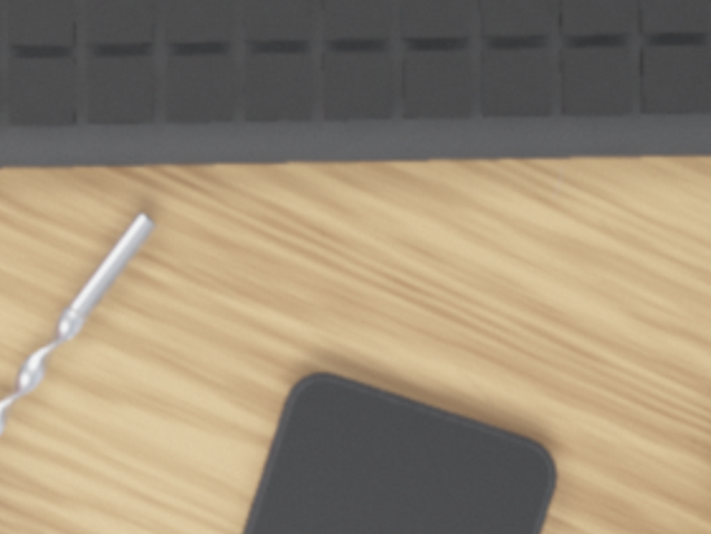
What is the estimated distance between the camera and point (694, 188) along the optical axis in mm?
680

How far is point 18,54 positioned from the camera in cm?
65.9

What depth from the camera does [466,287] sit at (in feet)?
2.219

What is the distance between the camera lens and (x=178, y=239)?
0.673 m

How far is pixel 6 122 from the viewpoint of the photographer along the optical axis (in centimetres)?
65.8

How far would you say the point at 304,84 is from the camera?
0.659 meters

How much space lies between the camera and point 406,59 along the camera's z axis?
66.1 centimetres

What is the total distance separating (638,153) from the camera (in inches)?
26.28
